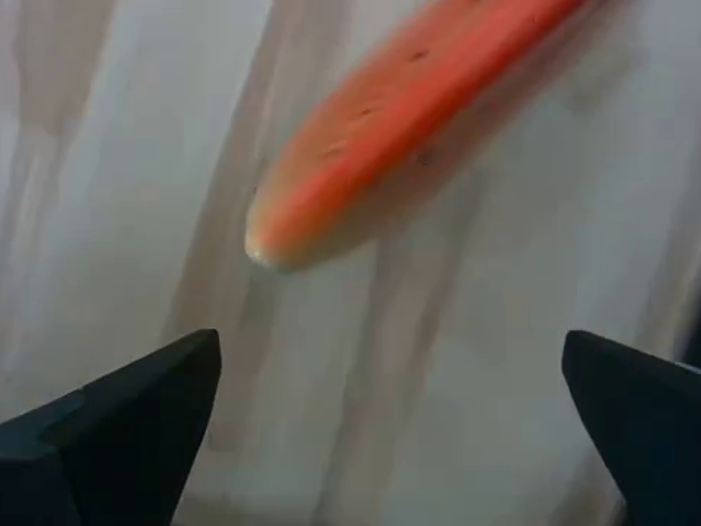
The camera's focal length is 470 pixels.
distance the surface at (373, 341) to the surface at (646, 497) - 0.101 metres
front-most of the slice at pixel (408, 119), the surface at (173, 250) - The slice at pixel (408, 119)
nearer the camera, the surface at (468, 138) or the surface at (343, 103) - The surface at (343, 103)
the surface at (154, 149) distance to camera - 0.152 metres
measured distance the slice at pixel (408, 119) to the surface at (173, 250) - 0.094 metres
